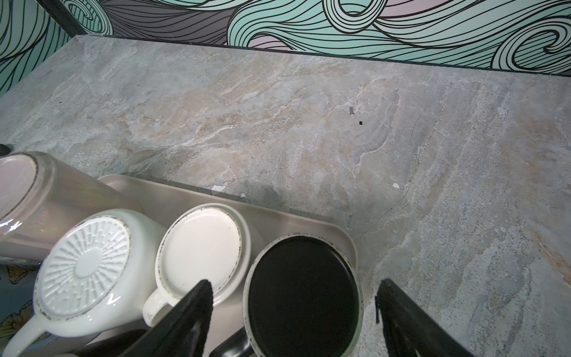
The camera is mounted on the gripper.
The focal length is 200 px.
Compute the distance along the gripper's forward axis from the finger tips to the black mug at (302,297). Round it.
2 cm
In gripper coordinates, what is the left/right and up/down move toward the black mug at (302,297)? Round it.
right: 1 cm, down: 4 cm
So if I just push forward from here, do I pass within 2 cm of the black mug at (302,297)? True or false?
false
